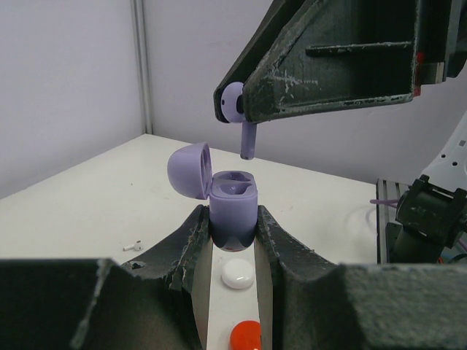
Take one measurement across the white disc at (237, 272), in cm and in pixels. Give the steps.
Physical size ≈ 4.7 cm
Opposite edges: (237, 258), (237, 289)
Size in pixels = 289 - 258 = 31 px
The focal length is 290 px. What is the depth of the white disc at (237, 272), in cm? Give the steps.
Distance = focal length * physical size / size in pixels = 290 * 4.7 / 31 = 44.0 cm
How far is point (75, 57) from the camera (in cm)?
67.0
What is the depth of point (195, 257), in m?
0.084
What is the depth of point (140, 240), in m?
0.468
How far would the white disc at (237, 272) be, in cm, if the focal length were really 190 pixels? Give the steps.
Distance = focal length * physical size / size in pixels = 190 * 4.7 / 31 = 28.8 cm
